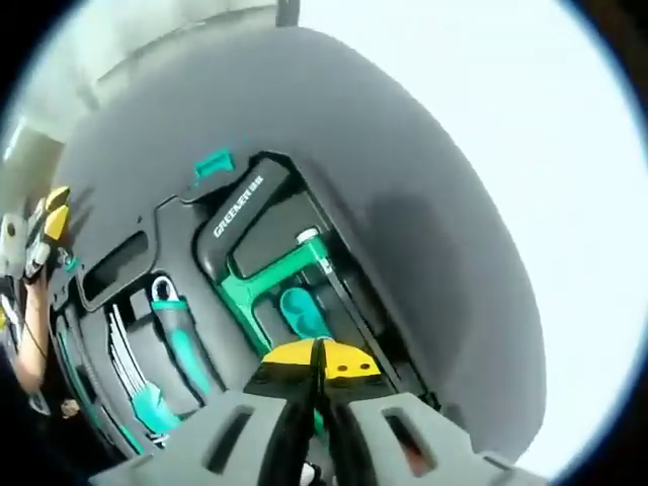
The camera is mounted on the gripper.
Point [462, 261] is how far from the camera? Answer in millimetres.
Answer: 183 mm
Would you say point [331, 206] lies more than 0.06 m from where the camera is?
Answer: yes
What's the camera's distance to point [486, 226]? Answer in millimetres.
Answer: 207 mm
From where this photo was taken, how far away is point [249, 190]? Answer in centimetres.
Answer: 14.2 cm
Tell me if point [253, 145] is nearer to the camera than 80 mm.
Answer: no
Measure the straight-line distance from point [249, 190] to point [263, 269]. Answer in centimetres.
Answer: 5.6 cm
